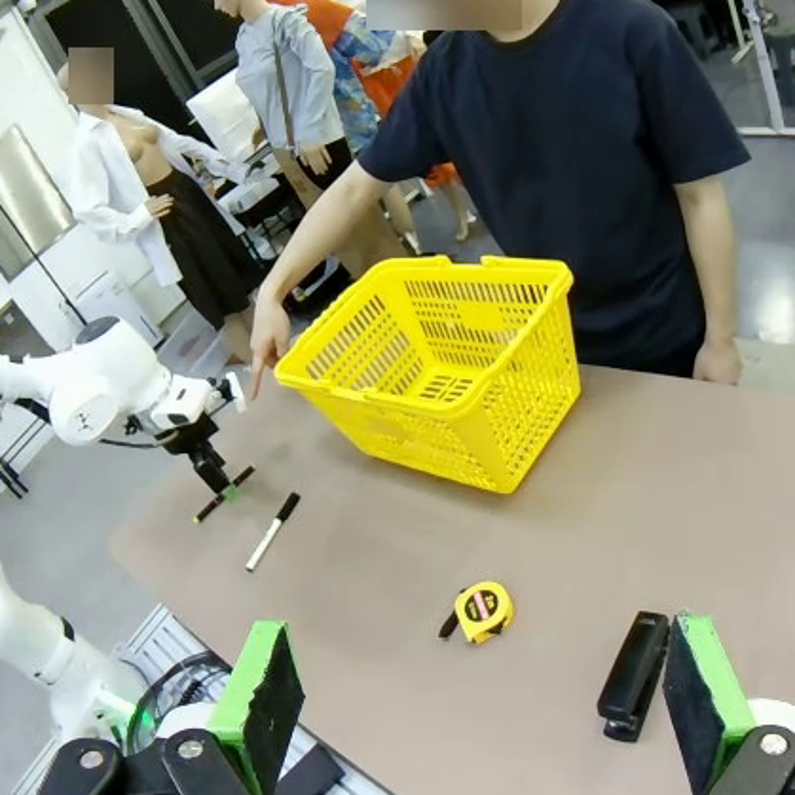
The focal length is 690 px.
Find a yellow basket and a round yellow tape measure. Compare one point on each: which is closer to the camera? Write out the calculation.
Yellow basket: pixel (441, 365), depth ~ 106.0 cm
Round yellow tape measure: pixel (482, 611), depth ~ 70.4 cm
Comparison: 70.4 < 106.0
Closer to the camera: round yellow tape measure
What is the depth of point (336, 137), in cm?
211.3
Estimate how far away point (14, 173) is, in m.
3.257
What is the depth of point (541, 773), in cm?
56.9
